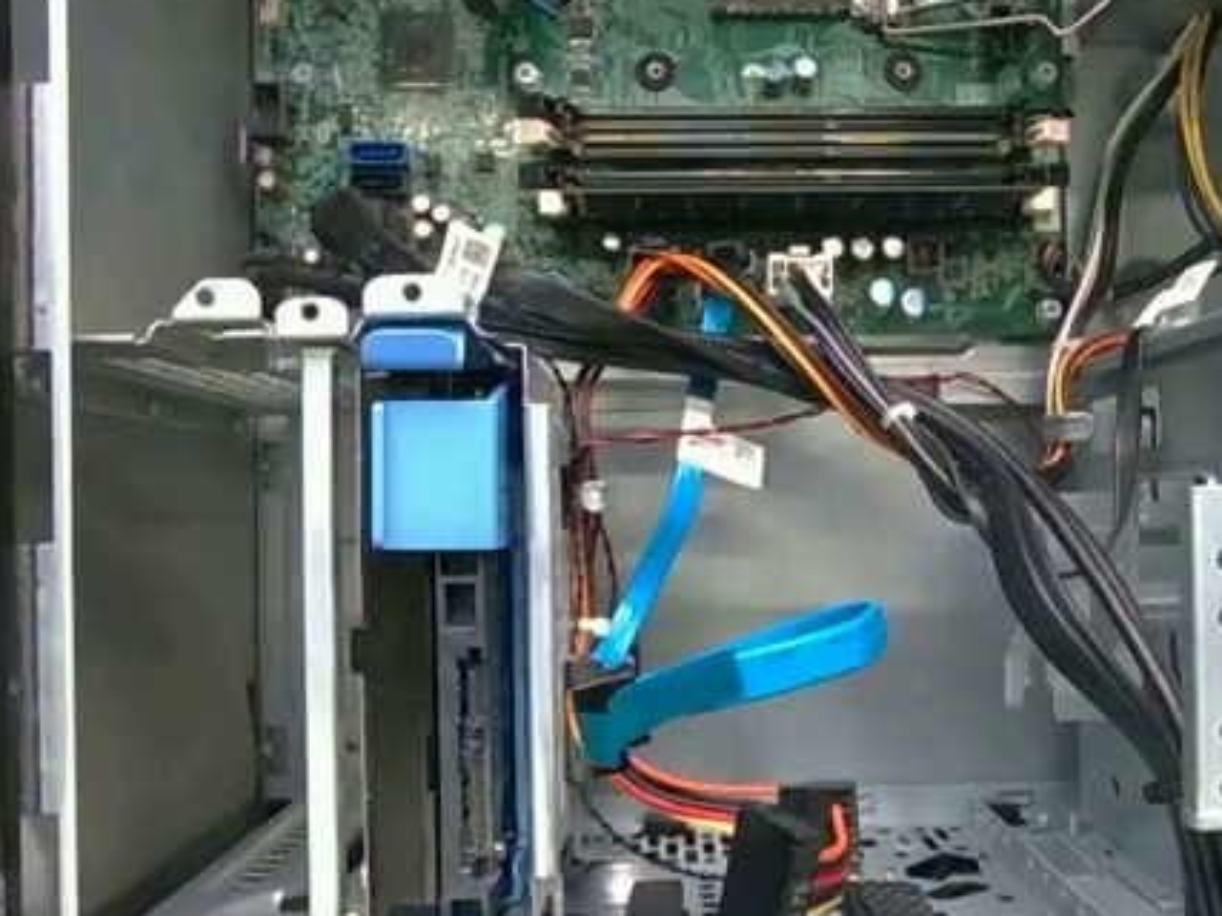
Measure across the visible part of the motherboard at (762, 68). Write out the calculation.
Physical size ≈ 24.3 cm
Edges: (258, 68), (1066, 68)
Apparent size = 1066 − 258 = 808 px
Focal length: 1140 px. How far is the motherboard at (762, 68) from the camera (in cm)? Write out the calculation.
Depth = focal length × physical size ÷ apparent size = 1140 × 24.3 ÷ 808 = 34.3 cm
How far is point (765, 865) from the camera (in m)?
0.179
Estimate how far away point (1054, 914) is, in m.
0.268
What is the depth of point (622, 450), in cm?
35.5
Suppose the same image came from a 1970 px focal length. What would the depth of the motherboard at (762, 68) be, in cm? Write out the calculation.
Depth = focal length × physical size ÷ apparent size = 1970 × 24.3 ÷ 808 = 59.2 cm
